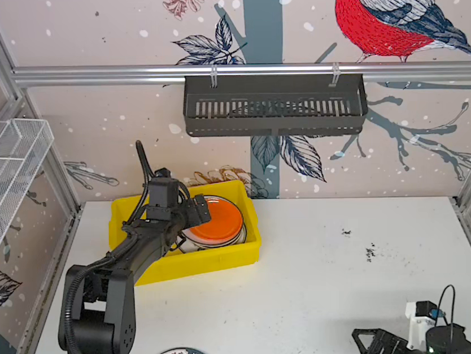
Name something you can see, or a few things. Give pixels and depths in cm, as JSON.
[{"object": "aluminium frame crossbar", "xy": [209, 70], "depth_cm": 94.0}, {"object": "black hanging basket", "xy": [214, 107], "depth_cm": 96.9}]
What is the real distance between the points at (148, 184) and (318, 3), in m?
0.537
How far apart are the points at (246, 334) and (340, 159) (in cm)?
57.7
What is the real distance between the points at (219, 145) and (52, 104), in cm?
44.0
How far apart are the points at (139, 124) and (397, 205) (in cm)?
79.1
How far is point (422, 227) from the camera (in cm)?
119.9
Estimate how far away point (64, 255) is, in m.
1.207
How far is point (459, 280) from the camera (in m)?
1.076
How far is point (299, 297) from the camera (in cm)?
104.2
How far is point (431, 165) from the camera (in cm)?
120.5
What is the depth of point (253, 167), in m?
1.215
